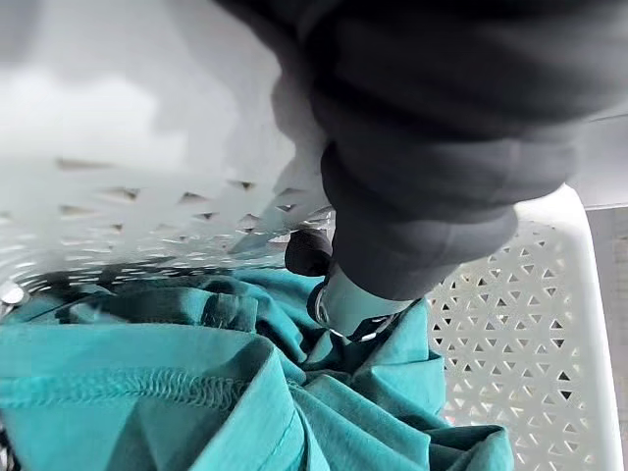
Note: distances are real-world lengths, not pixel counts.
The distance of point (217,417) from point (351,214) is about 7.5 cm.
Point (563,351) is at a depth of 17.4 cm.
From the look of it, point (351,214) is 7.3 cm from the camera.
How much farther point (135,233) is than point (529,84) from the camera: 4.8 cm.
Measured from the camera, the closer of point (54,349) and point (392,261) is point (392,261).
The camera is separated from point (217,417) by 9.2 cm.
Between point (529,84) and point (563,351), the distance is 19.0 cm.
